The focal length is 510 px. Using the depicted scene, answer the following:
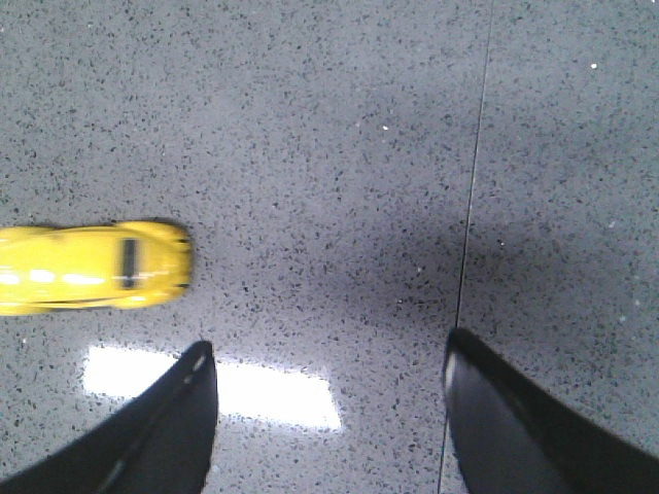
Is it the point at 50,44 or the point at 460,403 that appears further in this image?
the point at 50,44

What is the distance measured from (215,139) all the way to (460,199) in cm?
14.4

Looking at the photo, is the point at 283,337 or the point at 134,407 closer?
the point at 134,407

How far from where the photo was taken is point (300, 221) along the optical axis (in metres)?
0.288

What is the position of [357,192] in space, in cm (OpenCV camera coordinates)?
(1.8, -2.4, 28.8)

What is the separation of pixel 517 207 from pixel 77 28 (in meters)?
0.275

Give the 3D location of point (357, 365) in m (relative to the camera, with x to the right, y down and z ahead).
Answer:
(0.017, 0.072, 0.280)

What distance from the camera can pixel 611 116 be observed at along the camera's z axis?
0.948ft

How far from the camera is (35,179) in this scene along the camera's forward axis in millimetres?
296

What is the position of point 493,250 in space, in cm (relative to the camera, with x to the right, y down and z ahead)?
(9.3, 0.9, 28.4)

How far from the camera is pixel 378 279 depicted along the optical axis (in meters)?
0.284

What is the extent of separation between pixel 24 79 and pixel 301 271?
197 millimetres

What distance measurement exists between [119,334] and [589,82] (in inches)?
11.89

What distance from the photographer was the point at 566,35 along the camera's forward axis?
11.56 inches

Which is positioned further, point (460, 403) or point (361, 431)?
point (361, 431)

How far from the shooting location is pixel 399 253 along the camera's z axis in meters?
0.285

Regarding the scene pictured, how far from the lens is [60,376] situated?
285mm

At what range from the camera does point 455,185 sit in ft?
0.943

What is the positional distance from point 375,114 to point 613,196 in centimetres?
14.0

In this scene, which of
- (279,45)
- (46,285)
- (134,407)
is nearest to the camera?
(134,407)

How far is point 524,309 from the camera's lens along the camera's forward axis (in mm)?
281

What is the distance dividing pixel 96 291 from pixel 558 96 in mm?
277

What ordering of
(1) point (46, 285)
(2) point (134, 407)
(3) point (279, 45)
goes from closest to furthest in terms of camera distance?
(2) point (134, 407)
(1) point (46, 285)
(3) point (279, 45)
